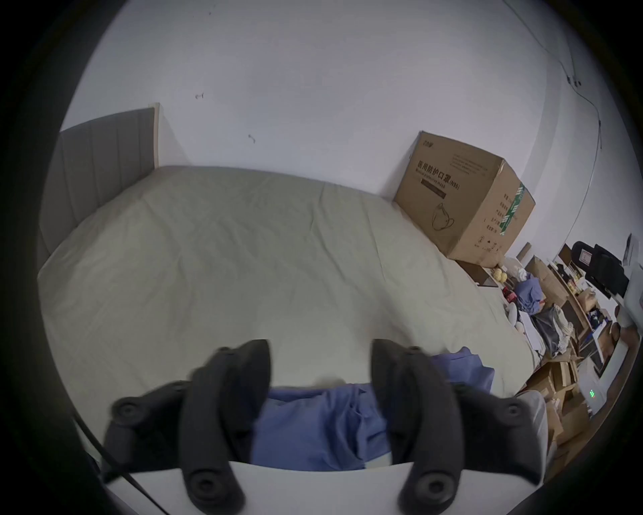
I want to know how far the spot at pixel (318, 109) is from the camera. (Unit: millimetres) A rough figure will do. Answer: Around 773 mm
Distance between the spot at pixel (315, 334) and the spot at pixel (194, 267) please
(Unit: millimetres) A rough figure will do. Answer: Around 277 mm
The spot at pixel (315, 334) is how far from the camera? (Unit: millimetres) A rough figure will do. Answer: Around 308 mm
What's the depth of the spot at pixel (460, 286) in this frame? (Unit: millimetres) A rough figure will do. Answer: Around 565 mm
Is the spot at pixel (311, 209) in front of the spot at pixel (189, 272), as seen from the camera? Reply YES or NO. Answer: NO
